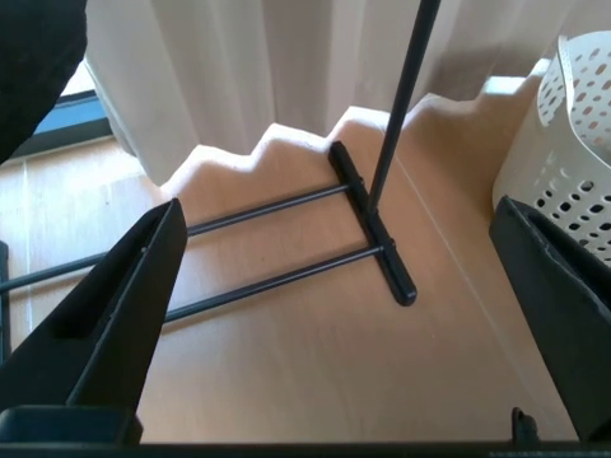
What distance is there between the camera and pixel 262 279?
835 mm

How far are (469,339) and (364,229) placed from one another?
297mm

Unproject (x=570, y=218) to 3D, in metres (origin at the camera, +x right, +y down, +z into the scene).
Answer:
(0.449, -0.018, 0.695)

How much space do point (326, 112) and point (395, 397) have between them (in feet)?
1.992

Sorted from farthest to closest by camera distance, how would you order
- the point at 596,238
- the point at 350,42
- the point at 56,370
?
1. the point at 350,42
2. the point at 596,238
3. the point at 56,370

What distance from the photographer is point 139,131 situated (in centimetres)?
75.6

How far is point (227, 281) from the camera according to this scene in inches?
32.72

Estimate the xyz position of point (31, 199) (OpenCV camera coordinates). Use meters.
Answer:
(-0.601, -0.066, 0.910)

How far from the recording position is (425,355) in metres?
0.763

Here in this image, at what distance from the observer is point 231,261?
0.854m

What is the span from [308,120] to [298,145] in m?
0.072

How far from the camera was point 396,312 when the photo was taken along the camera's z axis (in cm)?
80.3

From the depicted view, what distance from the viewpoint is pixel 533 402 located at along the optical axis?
72.3 cm

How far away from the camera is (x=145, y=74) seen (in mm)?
696

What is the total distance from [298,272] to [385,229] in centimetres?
20.0

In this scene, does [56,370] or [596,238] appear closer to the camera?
[56,370]

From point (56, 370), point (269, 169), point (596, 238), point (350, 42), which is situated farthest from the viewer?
point (269, 169)

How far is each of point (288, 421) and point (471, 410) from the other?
319 mm

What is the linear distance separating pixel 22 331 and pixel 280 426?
52.0 centimetres

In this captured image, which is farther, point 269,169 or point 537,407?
point 269,169

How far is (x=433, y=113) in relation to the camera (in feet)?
3.519

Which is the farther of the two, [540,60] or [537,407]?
[540,60]

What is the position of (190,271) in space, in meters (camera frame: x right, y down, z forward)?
(-0.233, 0.086, 0.841)
